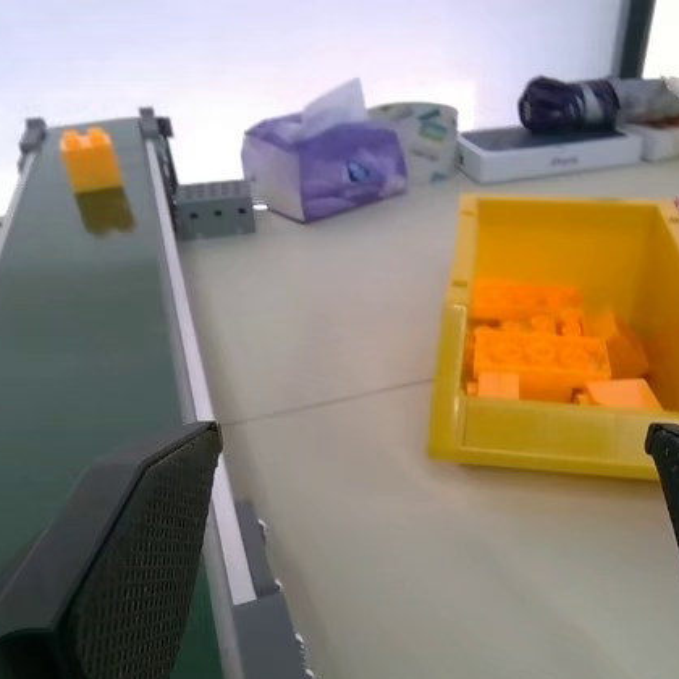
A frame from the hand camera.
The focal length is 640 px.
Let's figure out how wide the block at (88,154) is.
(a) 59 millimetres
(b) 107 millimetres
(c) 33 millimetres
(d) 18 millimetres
c
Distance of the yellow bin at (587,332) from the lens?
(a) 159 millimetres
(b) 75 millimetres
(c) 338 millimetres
c
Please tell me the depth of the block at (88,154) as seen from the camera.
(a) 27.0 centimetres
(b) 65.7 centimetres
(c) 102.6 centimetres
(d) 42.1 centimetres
d
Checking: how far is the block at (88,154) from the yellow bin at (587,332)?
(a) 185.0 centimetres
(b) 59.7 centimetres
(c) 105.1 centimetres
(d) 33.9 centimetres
d
